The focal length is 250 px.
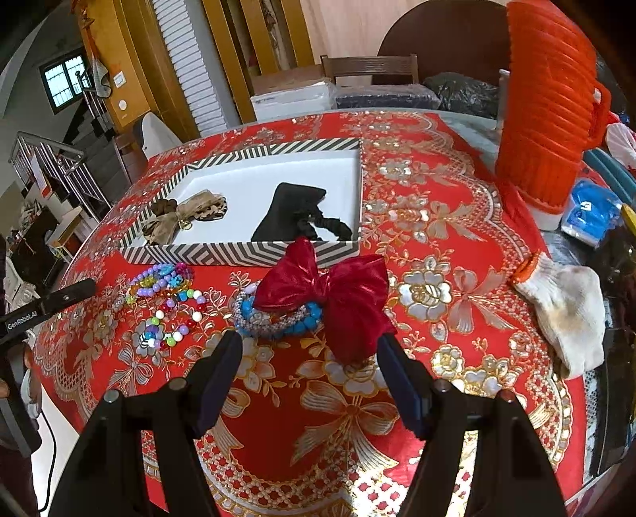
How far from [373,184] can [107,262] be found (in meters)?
0.454

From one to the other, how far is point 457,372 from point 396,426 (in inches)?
2.35

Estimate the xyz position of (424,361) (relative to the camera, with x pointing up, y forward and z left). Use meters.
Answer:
(-0.065, 0.154, -0.086)

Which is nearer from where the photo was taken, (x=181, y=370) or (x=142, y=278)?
(x=181, y=370)

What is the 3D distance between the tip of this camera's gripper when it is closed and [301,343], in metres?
0.058

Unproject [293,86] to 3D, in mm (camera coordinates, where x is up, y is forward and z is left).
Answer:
(711, 731, 53)

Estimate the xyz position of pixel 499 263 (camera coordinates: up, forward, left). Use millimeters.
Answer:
(8, 187, -191)

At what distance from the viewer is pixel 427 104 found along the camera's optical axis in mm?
527

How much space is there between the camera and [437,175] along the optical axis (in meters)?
0.289

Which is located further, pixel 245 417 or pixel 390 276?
pixel 390 276

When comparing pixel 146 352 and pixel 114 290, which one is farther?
pixel 114 290

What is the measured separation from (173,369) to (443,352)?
22.7cm

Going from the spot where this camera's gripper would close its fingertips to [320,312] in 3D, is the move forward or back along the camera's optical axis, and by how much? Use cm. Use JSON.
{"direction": "forward", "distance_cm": 6.0}

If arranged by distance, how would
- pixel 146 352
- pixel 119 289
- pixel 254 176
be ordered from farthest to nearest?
pixel 254 176, pixel 119 289, pixel 146 352

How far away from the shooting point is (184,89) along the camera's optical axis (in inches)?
34.82

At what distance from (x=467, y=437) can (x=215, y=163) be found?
0.505m

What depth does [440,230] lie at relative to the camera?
0.747ft

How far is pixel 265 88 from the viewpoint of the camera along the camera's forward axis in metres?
0.863

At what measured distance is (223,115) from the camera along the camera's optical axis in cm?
103.1

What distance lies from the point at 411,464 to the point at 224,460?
0.427 ft

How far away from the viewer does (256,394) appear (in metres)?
0.163

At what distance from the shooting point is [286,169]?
35.6 cm

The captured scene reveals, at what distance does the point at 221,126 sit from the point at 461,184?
124.1 cm

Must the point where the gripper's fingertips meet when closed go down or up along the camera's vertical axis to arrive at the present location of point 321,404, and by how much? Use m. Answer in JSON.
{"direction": "down", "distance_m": 0.055}

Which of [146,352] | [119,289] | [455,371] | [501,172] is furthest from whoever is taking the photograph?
[119,289]

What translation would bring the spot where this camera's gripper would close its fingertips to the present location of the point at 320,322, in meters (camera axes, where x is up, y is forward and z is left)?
(-0.003, 0.062, -0.009)

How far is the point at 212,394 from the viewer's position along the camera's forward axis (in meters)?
0.074
